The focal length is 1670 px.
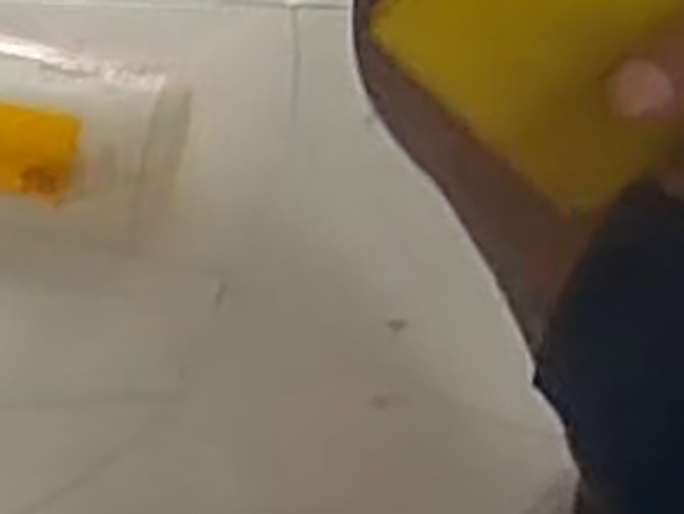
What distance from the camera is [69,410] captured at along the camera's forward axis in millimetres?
893

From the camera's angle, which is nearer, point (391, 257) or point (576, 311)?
point (576, 311)

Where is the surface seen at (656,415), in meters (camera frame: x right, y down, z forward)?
(0.105, 0.054, 0.582)

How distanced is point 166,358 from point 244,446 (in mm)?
64

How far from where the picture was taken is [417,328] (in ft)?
3.00

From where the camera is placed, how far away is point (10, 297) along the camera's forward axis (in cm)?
89.9

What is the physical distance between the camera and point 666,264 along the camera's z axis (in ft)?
1.91

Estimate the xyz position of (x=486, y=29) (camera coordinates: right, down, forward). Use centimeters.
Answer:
(3.5, -5.7, 42.8)

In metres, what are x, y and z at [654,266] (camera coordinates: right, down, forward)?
(0.104, 0.003, 0.582)

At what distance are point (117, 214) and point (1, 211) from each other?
6.4 centimetres

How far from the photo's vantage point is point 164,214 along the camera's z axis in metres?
0.91

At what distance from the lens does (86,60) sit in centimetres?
87.5

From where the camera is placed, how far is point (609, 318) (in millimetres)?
584

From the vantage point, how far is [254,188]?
36.14 inches

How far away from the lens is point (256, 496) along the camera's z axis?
35.16 inches

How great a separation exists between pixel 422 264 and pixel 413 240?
1.4cm

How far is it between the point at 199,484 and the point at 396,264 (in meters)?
0.16

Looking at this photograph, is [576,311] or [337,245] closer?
[576,311]

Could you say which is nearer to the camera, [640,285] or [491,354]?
[640,285]

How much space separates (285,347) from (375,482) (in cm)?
8.7
